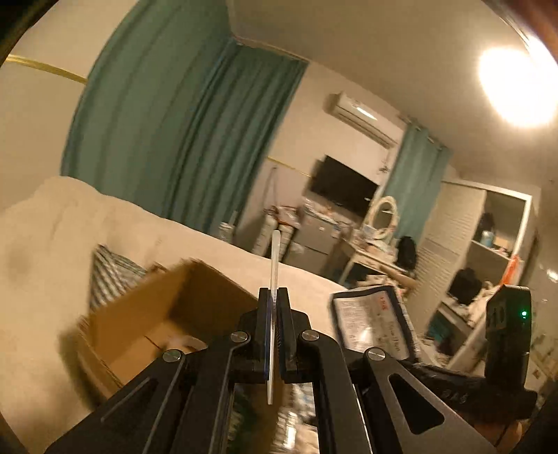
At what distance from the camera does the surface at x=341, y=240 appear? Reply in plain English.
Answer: Roughly 7.7 ft from the viewpoint.
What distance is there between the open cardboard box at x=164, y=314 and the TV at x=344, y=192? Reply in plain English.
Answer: Straight line: 7.3 ft.
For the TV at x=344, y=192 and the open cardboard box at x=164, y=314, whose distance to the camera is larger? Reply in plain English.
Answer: The TV is deeper.
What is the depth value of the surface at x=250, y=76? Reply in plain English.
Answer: Maybe 6.3 ft.
